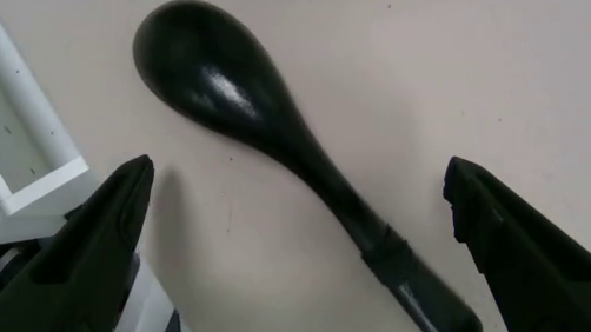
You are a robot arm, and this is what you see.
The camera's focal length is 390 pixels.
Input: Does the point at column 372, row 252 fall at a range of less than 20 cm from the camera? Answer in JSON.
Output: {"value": true}
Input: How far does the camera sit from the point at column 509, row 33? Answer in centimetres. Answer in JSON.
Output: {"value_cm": 17.1}
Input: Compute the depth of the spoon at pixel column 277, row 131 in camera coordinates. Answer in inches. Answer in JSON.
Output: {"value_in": 5.0}
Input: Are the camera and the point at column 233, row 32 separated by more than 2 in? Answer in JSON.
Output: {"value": true}
